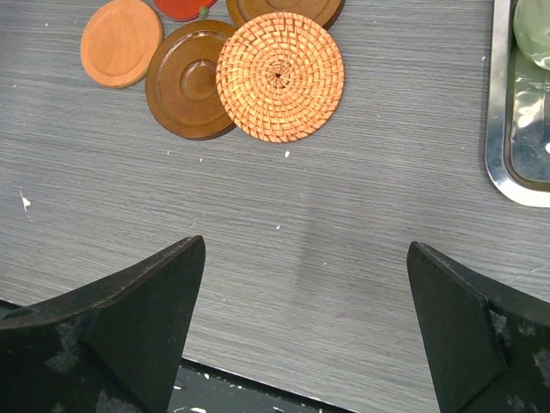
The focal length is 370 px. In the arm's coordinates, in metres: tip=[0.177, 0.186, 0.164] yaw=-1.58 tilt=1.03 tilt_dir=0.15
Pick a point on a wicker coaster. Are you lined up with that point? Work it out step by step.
Wicker coaster: at (281, 60)
Spot straight below the gripper: (354, 252)
Offset right in the picture ≈ -0.056 m
Offset up in the picture ≈ 0.157 m
Picture right, in the arm's axes = (cos(yaw), sin(yaw)) = (cos(-1.58), sin(-1.58)) = (-0.009, -1.000)
Picture up, in the arm's axes = (-sin(yaw), cos(yaw)) = (1.000, -0.009)
Move = offset right * picture right + offset up * picture up = -0.056 * (-0.009, -1.000) + 0.157 * (1.000, -0.009) = (0.158, 0.055) m
Target = tip + move = (0.177, 0.186) + (0.158, 0.055) = (0.335, 0.241) m
Distance to move = sqrt(0.158^2 + 0.055^2) = 0.167 m
Lined up (within 0.02 m)? 0.167 >= 0.02, so no
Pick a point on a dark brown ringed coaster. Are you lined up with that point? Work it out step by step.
Dark brown ringed coaster: at (182, 96)
Spot straight below the gripper: (354, 252)
Offset right in the picture ≈ -0.152 m
Offset up in the picture ≈ 0.139 m
Picture right, in the arm's axes = (cos(yaw), sin(yaw)) = (cos(-1.58), sin(-1.58)) = (-0.009, -1.000)
Picture up, in the arm's axes = (-sin(yaw), cos(yaw)) = (1.000, -0.009)
Move = offset right * picture right + offset up * picture up = -0.152 * (-0.009, -1.000) + 0.139 * (1.000, -0.009) = (0.140, 0.151) m
Target = tip + move = (0.177, 0.186) + (0.140, 0.151) = (0.317, 0.337) m
Distance to move = sqrt(0.140^2 + 0.151^2) = 0.206 m
Lined up (within 0.02 m)? 0.206 >= 0.02, so no
